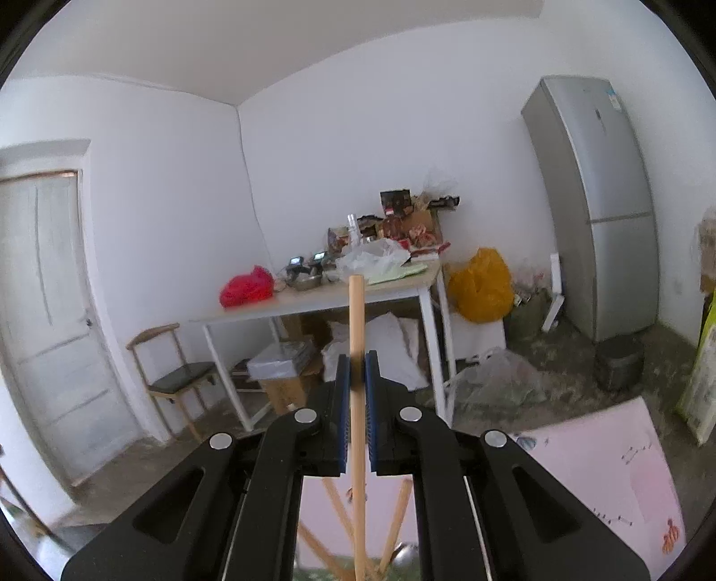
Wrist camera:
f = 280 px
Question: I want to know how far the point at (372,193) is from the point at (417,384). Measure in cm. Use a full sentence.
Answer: The point at (417,384) lies at a distance from the point at (372,193) of about 143.2 centimeters.

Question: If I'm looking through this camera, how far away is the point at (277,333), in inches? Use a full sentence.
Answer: The point at (277,333) sits 70.0 inches from the camera.

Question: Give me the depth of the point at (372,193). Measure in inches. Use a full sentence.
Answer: The distance from the camera to the point at (372,193) is 80.4 inches.

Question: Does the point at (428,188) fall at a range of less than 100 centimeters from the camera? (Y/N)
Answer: N

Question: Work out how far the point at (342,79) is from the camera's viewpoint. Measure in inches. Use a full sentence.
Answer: The camera sees the point at (342,79) at a depth of 74.4 inches.

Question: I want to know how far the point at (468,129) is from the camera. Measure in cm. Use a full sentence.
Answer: In camera coordinates, the point at (468,129) has a depth of 166.6 centimeters.

